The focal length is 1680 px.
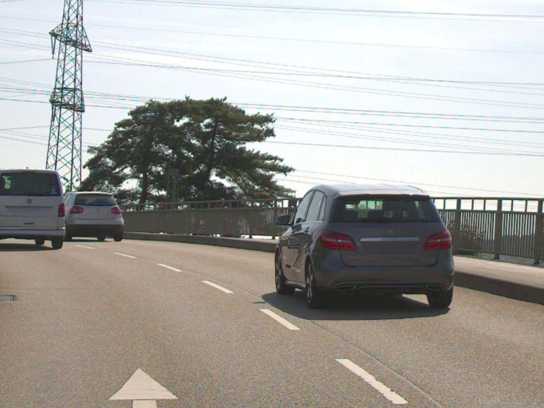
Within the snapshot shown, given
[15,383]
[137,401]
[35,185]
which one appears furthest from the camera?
[35,185]

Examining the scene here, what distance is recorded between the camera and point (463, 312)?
20.0 metres

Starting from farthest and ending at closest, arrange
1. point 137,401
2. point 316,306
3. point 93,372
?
point 316,306, point 93,372, point 137,401

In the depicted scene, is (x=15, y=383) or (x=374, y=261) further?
(x=374, y=261)

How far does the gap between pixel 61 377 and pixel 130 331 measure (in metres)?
4.16

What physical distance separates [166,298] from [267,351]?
6998 mm

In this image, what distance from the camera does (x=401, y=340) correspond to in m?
16.6

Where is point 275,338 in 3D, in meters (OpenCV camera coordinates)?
(0.04, 1.33, 16.79)

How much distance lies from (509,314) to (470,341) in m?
3.41

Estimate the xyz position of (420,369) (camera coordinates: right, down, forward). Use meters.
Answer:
(1.23, 1.36, 13.93)

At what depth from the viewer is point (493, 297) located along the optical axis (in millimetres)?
22537

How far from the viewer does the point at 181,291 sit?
77.4 ft

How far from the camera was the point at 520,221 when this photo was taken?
107 feet

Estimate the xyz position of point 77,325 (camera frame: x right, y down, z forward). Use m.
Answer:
(-2.10, 1.31, 18.09)

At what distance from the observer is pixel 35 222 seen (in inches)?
1551

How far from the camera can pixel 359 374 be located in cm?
1359

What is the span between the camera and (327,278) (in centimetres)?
2029

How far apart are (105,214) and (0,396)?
120ft

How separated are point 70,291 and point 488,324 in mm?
7055

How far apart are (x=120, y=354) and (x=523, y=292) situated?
8.82m

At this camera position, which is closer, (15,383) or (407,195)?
(15,383)

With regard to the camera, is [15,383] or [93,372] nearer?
[15,383]

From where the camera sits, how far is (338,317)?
64.2 feet
